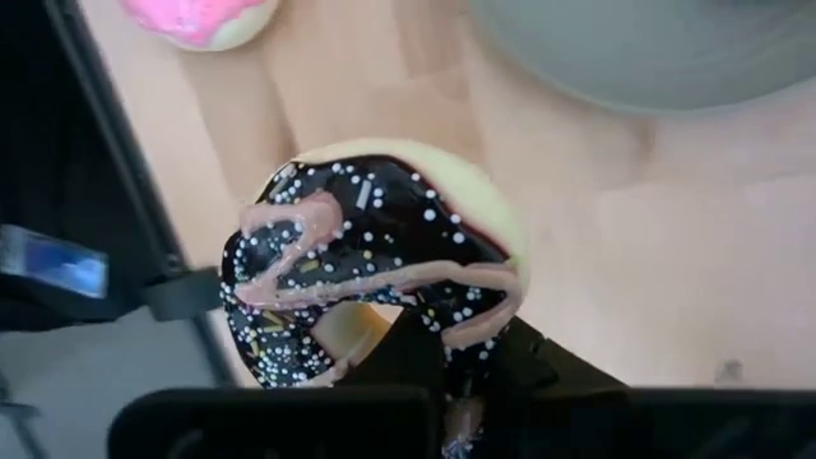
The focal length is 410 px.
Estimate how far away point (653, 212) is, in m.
0.198
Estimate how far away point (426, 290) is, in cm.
7.4
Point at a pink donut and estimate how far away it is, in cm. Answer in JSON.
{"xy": [205, 24], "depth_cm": 17.7}
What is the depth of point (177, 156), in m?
0.231
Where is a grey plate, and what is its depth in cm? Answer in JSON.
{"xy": [639, 55], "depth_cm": 17.1}
